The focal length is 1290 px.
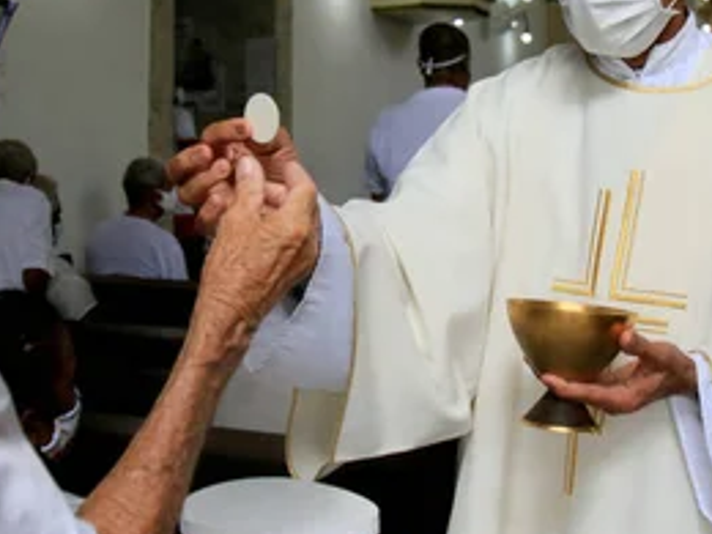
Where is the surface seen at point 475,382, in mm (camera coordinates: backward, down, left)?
(-2083, 184, -193)

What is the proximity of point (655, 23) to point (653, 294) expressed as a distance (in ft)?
1.45

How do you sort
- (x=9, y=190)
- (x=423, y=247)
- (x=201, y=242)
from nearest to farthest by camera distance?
(x=423, y=247) < (x=9, y=190) < (x=201, y=242)

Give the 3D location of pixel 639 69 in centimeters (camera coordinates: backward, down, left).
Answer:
(-214, -33, -48)

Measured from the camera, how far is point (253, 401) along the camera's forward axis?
210cm

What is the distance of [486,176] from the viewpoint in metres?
2.11

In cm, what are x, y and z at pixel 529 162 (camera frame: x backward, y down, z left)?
(-211, -17, -29)

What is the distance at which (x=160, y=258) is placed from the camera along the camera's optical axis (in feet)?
21.5

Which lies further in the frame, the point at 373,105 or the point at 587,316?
the point at 373,105

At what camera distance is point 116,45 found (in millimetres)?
7340

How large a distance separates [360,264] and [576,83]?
0.56 meters

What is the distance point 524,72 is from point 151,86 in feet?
18.8

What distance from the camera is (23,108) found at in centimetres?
659

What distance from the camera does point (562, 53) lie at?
2251 millimetres

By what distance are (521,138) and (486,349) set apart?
0.36m

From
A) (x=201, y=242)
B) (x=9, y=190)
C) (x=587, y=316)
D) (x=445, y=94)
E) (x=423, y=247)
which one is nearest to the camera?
(x=587, y=316)

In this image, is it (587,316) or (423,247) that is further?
(423,247)

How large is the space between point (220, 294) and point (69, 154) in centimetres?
571

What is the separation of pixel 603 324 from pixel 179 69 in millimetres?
7898

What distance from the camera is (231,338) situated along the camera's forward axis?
4.79 feet

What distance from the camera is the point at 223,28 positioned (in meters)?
9.44

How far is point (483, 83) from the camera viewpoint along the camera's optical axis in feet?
7.31

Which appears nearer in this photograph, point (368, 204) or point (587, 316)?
point (587, 316)
